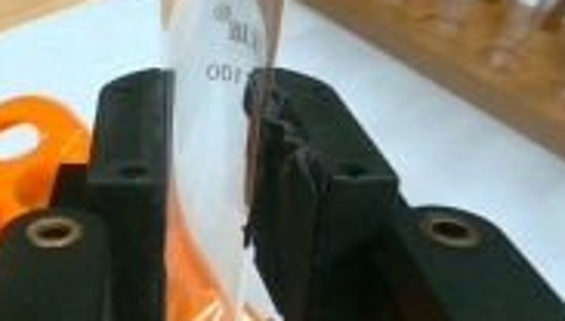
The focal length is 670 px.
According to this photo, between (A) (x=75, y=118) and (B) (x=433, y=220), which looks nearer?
(B) (x=433, y=220)

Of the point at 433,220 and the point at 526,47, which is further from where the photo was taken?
the point at 526,47

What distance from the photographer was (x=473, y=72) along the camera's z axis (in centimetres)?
29.5

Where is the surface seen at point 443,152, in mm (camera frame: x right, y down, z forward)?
(61, -4, 279)

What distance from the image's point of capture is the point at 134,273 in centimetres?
8.1

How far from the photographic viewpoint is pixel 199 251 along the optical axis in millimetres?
91

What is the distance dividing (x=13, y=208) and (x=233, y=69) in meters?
0.12

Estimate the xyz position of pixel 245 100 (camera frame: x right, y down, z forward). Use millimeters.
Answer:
(-4, -7, 76)

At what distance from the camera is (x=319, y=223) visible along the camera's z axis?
0.08 metres

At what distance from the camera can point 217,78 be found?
0.07m

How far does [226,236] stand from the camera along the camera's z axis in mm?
91

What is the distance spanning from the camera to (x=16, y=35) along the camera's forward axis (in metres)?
0.30

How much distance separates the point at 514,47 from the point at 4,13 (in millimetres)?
250

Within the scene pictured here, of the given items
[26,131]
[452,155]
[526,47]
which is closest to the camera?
[26,131]

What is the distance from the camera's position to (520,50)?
0.995 feet

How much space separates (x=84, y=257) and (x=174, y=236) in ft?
0.08

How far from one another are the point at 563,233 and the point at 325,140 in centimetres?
19.8

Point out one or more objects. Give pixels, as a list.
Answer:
- clear glass tube (220,118)
